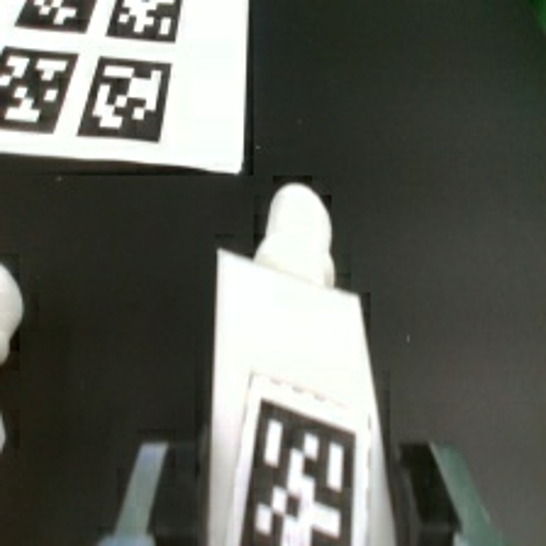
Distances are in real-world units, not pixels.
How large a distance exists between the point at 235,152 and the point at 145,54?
0.265 ft

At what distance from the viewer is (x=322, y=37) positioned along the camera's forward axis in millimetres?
281

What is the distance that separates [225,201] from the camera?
0.696 ft

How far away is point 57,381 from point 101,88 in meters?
0.119

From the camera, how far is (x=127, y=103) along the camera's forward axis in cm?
23.7

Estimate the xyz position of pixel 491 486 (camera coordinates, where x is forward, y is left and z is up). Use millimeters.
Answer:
(162, -90, -51)

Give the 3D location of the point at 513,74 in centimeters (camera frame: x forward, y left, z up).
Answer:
(28.4, -17.4, 8.0)

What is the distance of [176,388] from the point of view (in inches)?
6.61

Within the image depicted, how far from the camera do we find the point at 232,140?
0.760 ft

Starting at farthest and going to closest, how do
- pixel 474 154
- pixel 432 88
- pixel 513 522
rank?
pixel 432 88
pixel 474 154
pixel 513 522

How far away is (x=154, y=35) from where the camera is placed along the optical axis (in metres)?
0.267

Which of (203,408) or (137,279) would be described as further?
(137,279)

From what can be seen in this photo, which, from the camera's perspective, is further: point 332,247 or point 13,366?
point 332,247

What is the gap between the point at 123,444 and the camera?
157 millimetres

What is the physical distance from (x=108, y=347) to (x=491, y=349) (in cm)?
18.0

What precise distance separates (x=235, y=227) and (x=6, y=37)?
0.585 ft

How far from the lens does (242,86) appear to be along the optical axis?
0.253 metres
